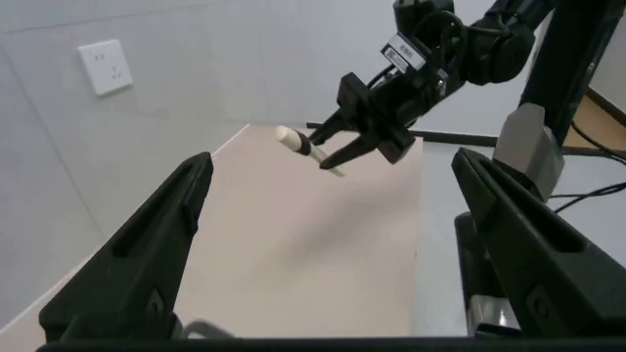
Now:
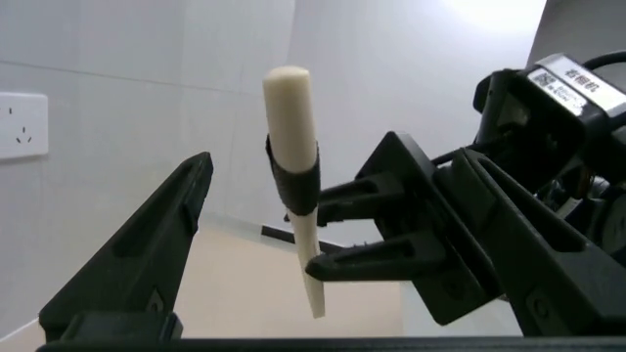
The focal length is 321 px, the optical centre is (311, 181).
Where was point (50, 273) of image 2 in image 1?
[159, 168]
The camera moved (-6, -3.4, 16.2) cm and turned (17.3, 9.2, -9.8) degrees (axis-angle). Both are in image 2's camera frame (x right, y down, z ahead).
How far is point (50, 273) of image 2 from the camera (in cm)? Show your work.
Match in image 1: (159, 168)
Lens distortion: small
Corrected for the turn = (159, 168) rotated by (-17.3, -9.2, 9.8) degrees = (82, 236)
Parallax in y = 236 - 273 = -37 px
Pixels from centre = 236 - 181 = 55 px
Depth = (focal length × move down - pixels from centre × move ahead) / parallax = (321 × (-3.4) - 55 × 16.2) / (-37) = (-1091.4 - 891) / (-37) = -1982.4 / (-37) = 53.6 cm
